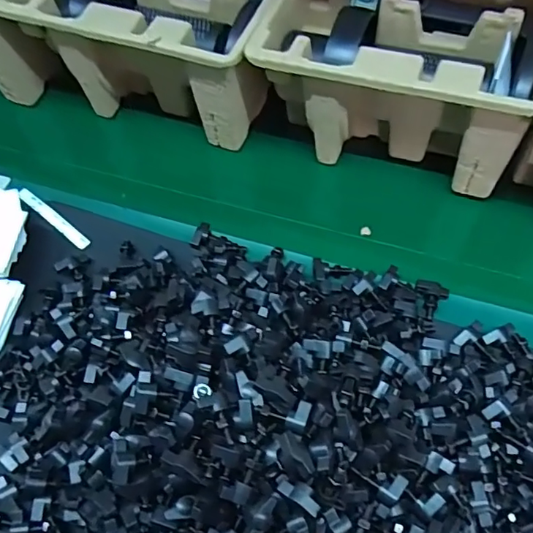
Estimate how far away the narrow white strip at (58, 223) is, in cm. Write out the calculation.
Edges: (19, 190), (87, 247)
Real size ≈ 7.7 cm
Size in pixels = √((87 - 19)² + (247 - 190)²) = 89 px
Focal length ≈ 510 px
Distance from the camera = focal length × real size / size in pixels = 510 × 7.7 / 89 = 44.1 cm
